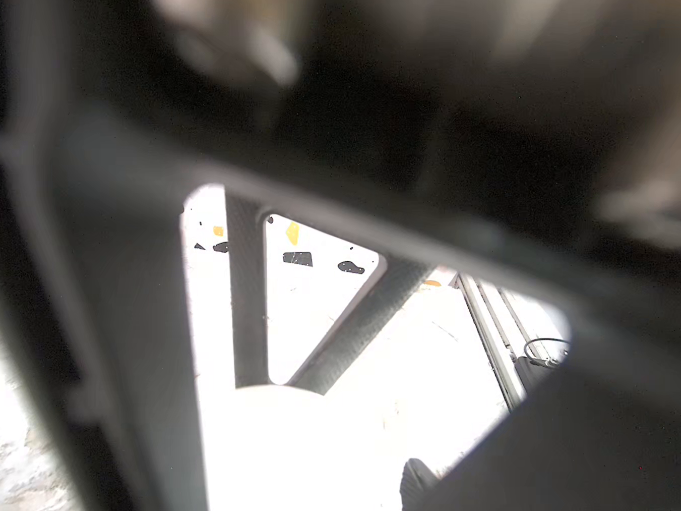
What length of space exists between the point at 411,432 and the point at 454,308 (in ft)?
0.763

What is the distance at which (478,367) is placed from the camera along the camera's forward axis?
408 mm

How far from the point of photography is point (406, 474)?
135 millimetres

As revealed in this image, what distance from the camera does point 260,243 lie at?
95mm

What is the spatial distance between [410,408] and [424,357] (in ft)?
0.266

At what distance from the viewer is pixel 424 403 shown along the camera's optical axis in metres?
0.348

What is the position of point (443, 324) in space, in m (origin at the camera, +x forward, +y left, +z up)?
(0.475, -0.133, -0.089)

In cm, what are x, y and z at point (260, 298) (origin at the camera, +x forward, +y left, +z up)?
(9.6, 2.4, -1.2)

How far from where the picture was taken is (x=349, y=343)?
0.099 m

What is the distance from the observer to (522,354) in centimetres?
43.4

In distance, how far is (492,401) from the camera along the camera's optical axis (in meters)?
0.366

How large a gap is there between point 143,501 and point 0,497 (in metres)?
0.315

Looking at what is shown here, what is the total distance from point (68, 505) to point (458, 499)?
310mm

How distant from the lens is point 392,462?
28.5 cm

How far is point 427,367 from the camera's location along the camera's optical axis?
394mm

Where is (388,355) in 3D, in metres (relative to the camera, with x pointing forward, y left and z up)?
(0.401, -0.053, -0.111)

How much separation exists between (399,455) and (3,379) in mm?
389

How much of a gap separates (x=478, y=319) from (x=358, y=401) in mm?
239
